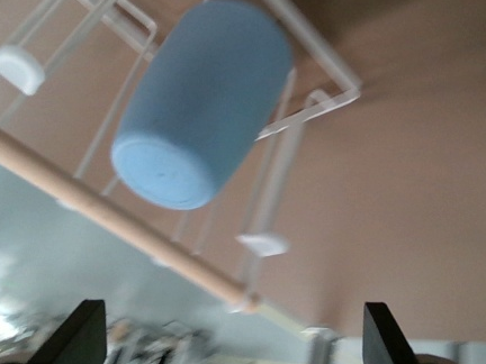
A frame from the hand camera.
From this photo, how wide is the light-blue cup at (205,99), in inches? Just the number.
2.7
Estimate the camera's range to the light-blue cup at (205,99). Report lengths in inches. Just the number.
8.5
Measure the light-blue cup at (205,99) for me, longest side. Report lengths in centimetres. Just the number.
12.9
